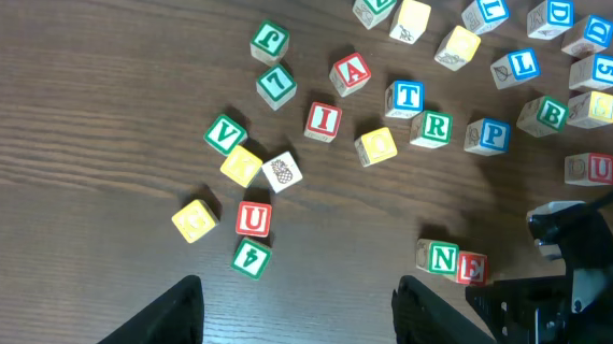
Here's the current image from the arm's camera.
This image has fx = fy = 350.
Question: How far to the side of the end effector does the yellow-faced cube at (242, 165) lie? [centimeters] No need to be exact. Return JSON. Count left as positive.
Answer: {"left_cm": 5}

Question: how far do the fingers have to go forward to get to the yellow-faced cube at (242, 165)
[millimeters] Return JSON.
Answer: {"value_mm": 231}

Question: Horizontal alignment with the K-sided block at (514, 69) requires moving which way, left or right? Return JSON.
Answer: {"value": "right"}

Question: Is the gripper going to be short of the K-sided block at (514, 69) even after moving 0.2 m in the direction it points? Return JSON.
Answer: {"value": true}

